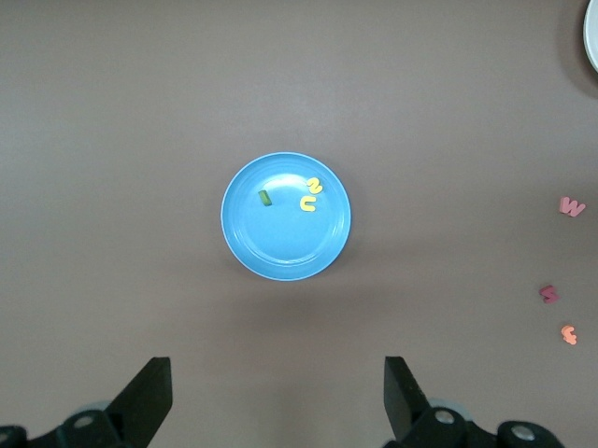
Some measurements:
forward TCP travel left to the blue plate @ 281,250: 40.9 cm
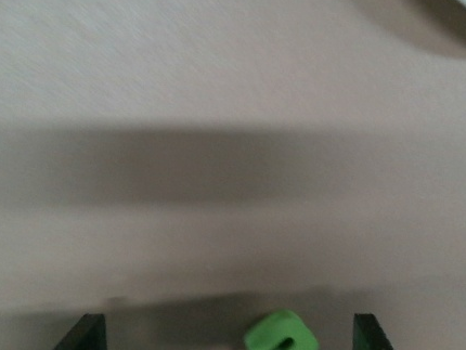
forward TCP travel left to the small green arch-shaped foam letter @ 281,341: 1.1 cm
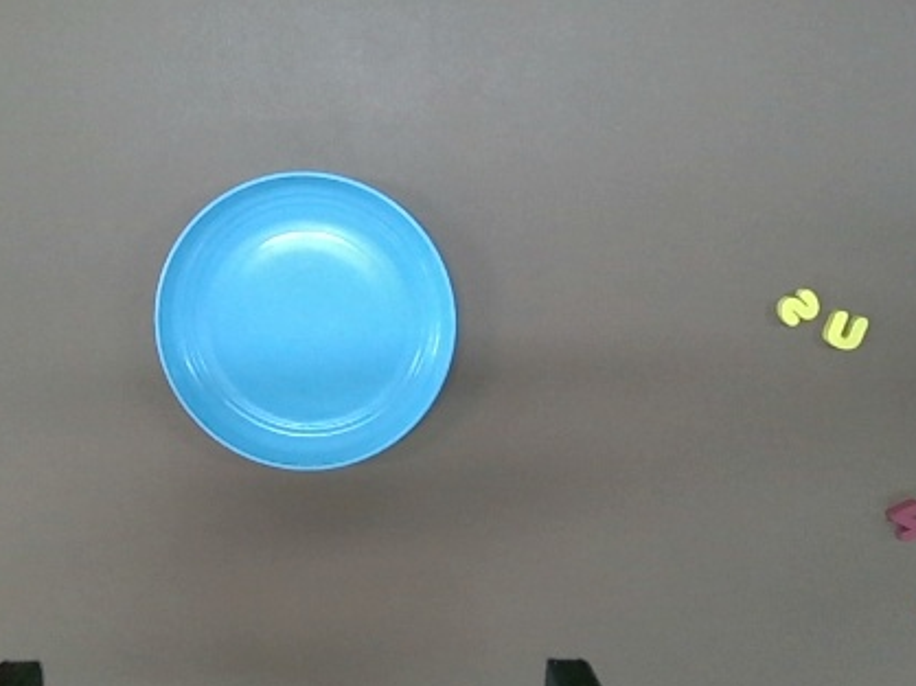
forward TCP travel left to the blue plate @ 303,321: 41.4 cm
